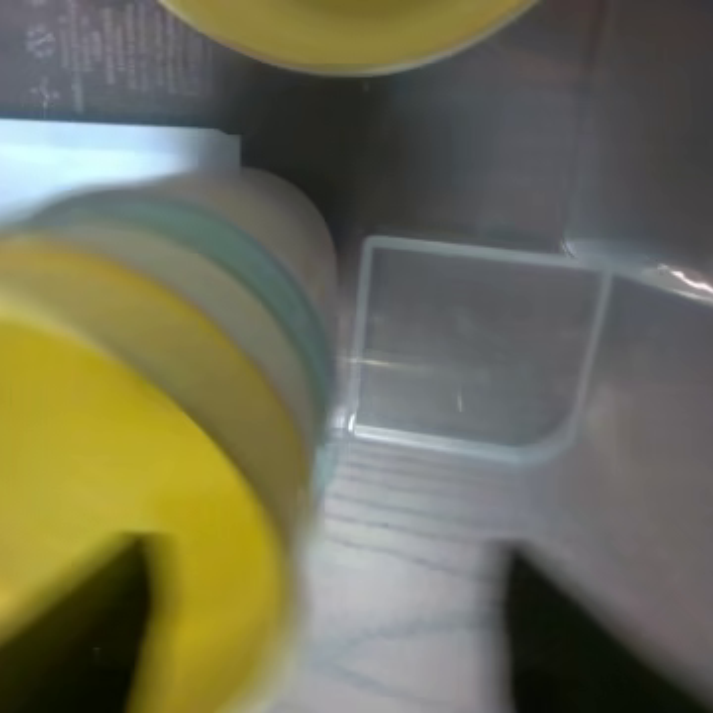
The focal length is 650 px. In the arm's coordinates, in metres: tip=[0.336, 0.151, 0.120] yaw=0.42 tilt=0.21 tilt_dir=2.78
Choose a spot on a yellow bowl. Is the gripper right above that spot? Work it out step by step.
Yellow bowl: at (313, 36)
Where the gripper would land: (377, 351)
Offset right in the image ≈ -0.013 m
Offset up in the image ≈ 0.088 m
Image right, in the arm's axes = (cos(yaw), sin(yaw)) = (cos(0.42), sin(0.42)) = (0.913, 0.408)
Image up, in the arm's axes = (-sin(yaw), cos(yaw)) = (-0.408, 0.913)
Move = offset right × image right + offset up × image up = -0.013 × (0.913, 0.408) + 0.088 × (-0.408, 0.913) = (-0.048, 0.075) m
Target = tip + move = (0.336, 0.151) + (-0.048, 0.075) = (0.288, 0.226) m
Length of the move = √((-0.048)² + 0.075²) = 0.089 m
Lined up (within 0.02 m)? 0.089 ≥ 0.02, so no
